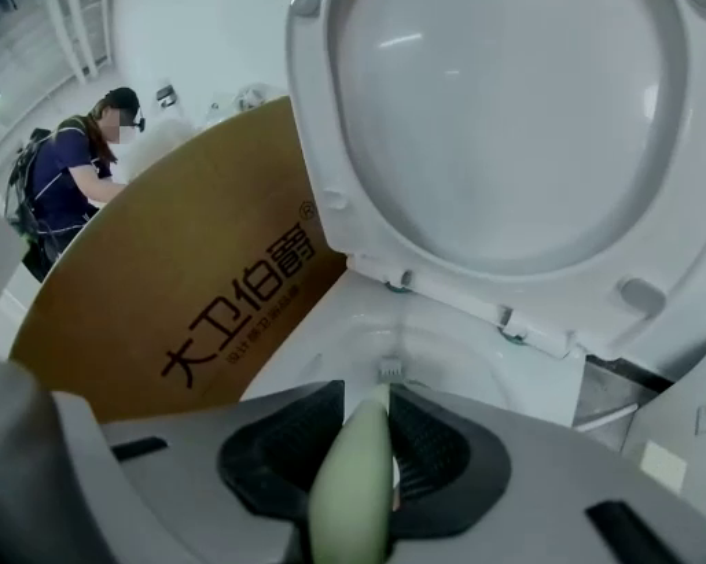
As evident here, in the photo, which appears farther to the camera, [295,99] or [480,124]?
[295,99]

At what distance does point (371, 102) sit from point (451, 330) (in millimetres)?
250

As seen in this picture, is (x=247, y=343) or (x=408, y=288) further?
(x=247, y=343)

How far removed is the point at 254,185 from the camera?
0.274m

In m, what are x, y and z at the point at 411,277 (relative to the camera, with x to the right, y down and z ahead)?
(0.073, -0.005, 0.252)

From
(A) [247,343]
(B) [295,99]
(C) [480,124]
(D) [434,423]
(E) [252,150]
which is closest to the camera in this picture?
(D) [434,423]

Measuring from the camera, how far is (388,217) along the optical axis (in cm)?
20.6

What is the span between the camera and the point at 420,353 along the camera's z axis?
0.966 ft

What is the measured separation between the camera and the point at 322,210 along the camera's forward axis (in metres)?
0.251

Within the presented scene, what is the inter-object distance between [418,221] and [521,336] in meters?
0.166

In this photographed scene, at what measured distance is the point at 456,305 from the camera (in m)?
0.228

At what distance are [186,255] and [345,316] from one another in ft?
0.765

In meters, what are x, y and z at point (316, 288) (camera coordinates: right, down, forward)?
(-0.077, 0.014, 0.436)

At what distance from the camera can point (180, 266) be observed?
0.236 m

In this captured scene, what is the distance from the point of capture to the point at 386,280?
270 mm

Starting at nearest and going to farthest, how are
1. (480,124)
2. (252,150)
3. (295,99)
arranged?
(480,124) → (295,99) → (252,150)

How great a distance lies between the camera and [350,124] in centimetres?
16.0

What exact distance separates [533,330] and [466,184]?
15.6cm

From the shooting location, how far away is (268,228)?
31.8 cm

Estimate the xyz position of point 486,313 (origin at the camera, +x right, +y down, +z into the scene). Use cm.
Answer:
(14.9, 3.5, 20.3)

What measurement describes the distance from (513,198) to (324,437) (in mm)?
194

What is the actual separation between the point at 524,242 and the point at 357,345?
26.1 centimetres

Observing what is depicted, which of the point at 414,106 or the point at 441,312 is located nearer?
the point at 414,106
